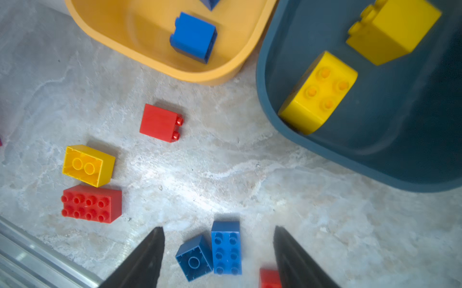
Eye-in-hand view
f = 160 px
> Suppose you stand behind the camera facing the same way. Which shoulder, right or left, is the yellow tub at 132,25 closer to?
left
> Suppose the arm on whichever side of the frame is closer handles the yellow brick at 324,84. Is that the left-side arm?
no
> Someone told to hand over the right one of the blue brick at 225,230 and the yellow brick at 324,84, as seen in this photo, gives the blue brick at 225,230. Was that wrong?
yes
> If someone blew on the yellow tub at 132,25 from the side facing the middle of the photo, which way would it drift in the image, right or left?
left
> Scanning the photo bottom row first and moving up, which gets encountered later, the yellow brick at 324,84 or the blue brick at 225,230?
the yellow brick
